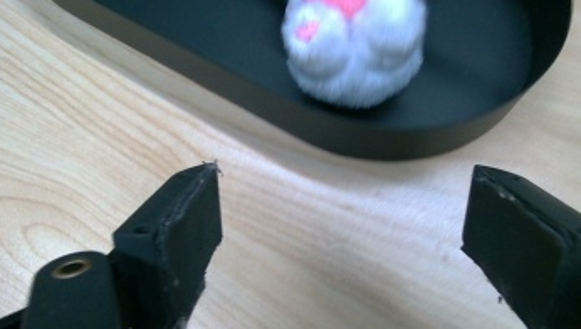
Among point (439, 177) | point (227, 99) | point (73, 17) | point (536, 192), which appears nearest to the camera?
point (536, 192)

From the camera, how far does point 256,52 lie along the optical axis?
18.2 centimetres

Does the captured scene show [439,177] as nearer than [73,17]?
Yes

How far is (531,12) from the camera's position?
0.173 m

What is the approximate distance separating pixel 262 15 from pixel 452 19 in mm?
97

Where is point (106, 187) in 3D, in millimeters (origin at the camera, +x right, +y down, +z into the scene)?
(-78, 10, 160)

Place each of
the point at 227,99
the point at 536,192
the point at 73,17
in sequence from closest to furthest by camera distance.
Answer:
the point at 536,192 < the point at 227,99 < the point at 73,17

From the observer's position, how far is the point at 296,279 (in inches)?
5.47

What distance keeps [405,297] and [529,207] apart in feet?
0.239

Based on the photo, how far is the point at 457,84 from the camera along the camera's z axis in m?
0.167

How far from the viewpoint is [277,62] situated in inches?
7.02

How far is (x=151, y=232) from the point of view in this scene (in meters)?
0.068

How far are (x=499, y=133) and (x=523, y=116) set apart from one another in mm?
15

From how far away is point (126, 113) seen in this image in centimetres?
17.5

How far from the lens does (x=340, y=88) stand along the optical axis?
0.454ft

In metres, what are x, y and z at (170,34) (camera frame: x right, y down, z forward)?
(-0.060, -0.066, 0.190)

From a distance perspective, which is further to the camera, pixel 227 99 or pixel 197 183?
pixel 227 99

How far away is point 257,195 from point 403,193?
0.061 meters

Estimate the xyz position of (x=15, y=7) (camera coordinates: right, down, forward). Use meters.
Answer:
(-0.147, -0.084, 0.207)

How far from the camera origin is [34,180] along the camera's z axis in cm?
16.4

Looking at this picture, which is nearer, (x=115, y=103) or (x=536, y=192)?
(x=536, y=192)

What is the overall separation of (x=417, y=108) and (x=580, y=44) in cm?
9.3
